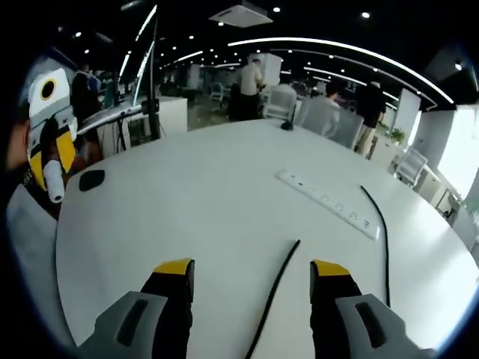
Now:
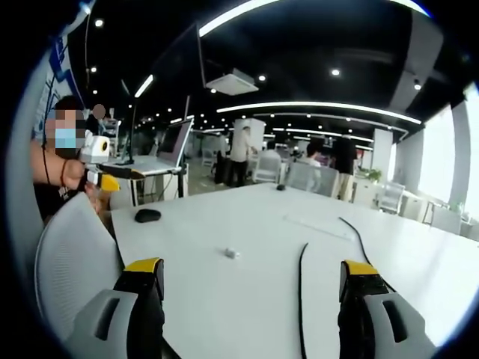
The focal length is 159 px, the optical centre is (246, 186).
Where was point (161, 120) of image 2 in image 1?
[167, 59]
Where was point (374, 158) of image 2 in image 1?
[397, 117]
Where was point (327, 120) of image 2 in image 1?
[351, 65]
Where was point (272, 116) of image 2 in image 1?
[290, 52]
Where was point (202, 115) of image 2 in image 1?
[212, 50]
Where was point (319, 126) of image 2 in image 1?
[342, 70]
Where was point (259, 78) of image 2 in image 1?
[273, 9]
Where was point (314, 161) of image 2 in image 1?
[333, 103]
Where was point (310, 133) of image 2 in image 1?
[331, 75]
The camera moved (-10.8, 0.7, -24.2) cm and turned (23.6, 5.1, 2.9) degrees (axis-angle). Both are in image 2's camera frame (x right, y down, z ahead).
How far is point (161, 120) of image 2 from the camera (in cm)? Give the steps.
In image 1: (167, 59)
Lens distortion: too large to triangulate
Estimated depth: about 467.5 cm
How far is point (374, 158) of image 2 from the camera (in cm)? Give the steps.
In image 1: (397, 117)
Lens distortion: too large to triangulate
Estimated depth: about 444.3 cm
